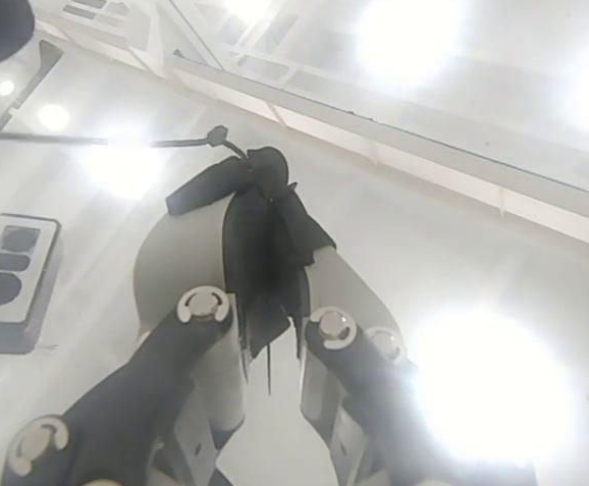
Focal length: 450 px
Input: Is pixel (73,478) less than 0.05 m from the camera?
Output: No
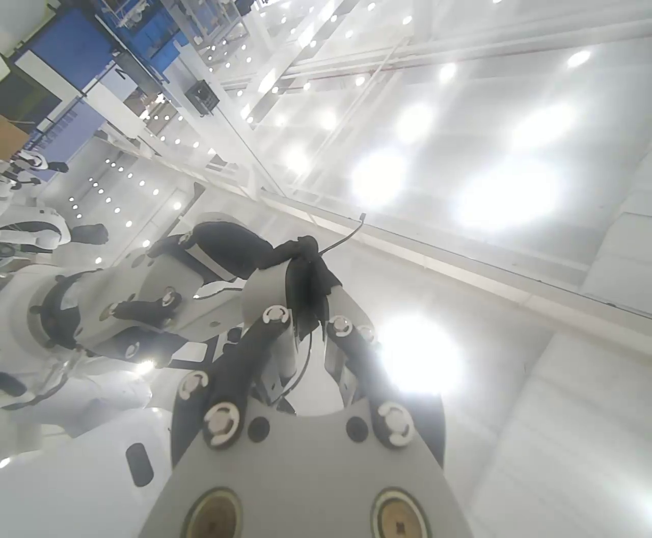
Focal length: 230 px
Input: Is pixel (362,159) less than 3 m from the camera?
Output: No
